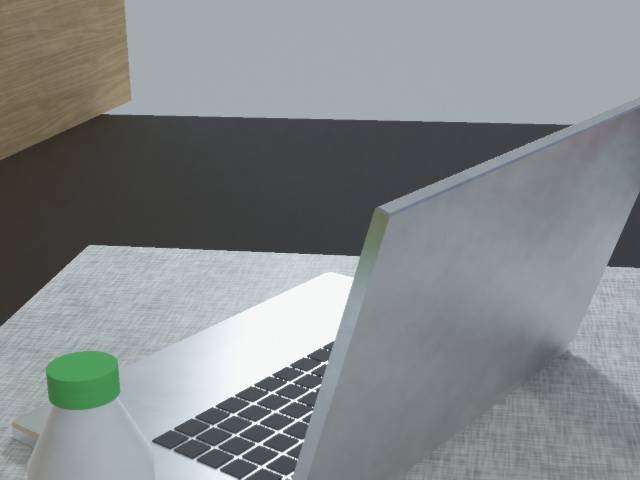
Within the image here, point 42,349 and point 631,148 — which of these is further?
point 42,349

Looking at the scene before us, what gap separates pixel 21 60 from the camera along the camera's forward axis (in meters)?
4.533

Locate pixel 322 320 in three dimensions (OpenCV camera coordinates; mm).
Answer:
(2, 62, 855)

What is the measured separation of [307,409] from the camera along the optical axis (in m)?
0.715

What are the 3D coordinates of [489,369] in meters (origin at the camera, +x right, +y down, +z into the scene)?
(0.107, 0.081, 0.694)

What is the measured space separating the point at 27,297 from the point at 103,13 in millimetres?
2466

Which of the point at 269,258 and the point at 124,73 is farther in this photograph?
the point at 124,73

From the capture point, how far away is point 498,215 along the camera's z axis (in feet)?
1.873

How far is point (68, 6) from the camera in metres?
4.857

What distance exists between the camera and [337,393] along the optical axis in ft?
1.713

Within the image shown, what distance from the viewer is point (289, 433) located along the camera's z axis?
2.249ft

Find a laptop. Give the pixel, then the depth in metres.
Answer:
(408, 326), 0.550 metres

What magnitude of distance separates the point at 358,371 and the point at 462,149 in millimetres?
4035

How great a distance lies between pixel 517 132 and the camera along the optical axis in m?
4.765

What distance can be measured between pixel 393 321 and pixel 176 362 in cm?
29.4

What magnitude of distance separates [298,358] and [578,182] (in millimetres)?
250

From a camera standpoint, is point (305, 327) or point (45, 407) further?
point (305, 327)

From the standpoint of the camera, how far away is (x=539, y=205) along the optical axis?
0.613m
